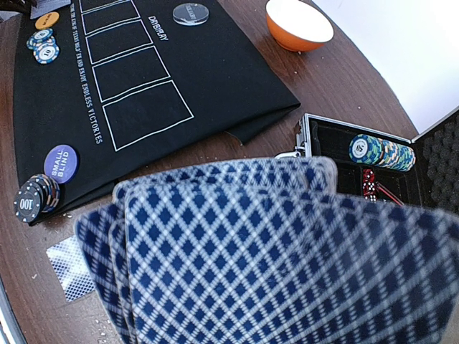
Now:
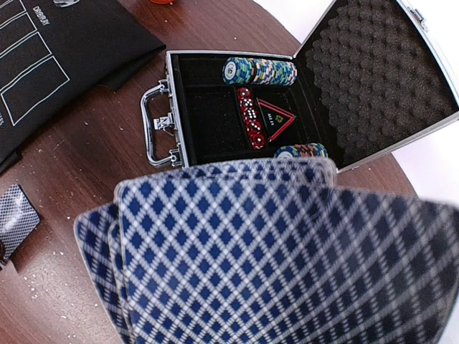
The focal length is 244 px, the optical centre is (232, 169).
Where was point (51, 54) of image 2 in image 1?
[170, 77]
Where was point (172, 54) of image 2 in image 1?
[310, 119]
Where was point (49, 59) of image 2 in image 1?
[166, 82]
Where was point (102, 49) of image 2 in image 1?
[233, 90]
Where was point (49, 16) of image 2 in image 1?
[167, 31]
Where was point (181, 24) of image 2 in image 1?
[310, 80]
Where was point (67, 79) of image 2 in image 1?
[191, 116]
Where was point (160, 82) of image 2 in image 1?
[296, 149]
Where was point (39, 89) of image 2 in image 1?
[154, 117]
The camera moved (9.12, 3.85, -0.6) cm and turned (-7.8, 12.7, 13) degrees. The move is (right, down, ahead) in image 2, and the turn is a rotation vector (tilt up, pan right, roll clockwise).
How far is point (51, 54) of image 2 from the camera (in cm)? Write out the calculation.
Same point in image 1: (170, 77)
Lens distortion: too large to triangulate
Depth by eye ≈ 25.4 cm
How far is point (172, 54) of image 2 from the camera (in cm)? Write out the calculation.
Same point in image 1: (310, 119)
Lens distortion: too large to triangulate
Depth by eye ≈ 29.2 cm
